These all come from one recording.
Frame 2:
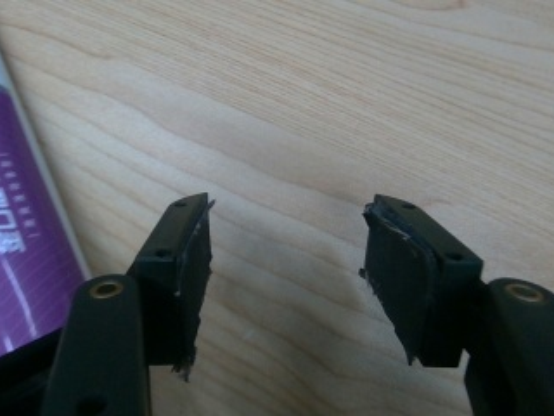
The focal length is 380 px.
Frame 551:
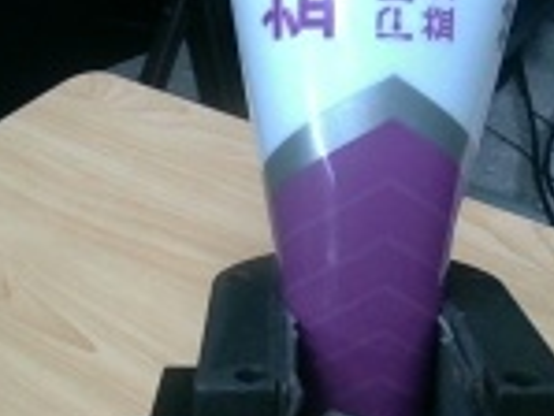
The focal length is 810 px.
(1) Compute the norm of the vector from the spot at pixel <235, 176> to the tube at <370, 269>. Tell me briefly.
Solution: roughly 42 cm
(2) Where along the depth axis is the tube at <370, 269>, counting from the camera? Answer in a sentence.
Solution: It's about 8 cm away.
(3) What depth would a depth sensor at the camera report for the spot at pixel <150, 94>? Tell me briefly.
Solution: Approximately 59 cm.
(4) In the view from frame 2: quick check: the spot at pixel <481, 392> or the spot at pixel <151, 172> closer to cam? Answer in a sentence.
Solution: The nearer one is the spot at pixel <481, 392>.
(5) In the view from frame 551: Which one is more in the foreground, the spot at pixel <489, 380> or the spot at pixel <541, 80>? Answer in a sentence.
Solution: That would be the spot at pixel <489, 380>.
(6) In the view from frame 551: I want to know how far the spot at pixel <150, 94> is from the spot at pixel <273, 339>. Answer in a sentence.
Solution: The distance is about 52 cm.
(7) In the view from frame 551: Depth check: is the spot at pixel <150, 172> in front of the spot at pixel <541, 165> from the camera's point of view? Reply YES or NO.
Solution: YES
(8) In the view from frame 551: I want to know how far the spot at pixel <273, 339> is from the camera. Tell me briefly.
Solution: Somewhere near 8 cm.
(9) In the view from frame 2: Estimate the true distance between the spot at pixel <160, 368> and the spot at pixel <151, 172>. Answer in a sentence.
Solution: It comes to 6 cm.
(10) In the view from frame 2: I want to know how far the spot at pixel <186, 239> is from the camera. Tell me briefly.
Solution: About 7 cm.
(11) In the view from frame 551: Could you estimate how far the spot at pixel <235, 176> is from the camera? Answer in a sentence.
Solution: I'd say 49 cm.
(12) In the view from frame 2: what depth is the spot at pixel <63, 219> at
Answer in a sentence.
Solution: Its depth is about 11 cm.
